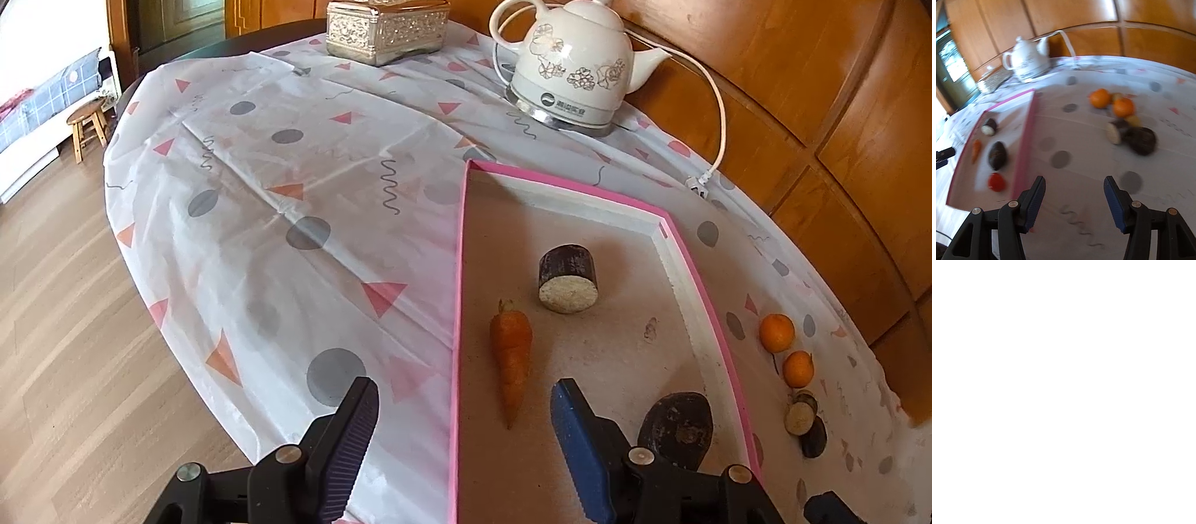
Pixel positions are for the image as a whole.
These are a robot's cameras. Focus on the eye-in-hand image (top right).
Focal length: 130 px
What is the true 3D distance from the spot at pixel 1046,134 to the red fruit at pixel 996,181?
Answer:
11.8cm
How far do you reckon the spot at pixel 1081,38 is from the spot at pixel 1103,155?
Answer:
45.0cm
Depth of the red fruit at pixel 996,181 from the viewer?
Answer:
16.1cm
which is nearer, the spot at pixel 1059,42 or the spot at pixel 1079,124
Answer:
the spot at pixel 1079,124
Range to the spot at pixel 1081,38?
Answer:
41.2cm
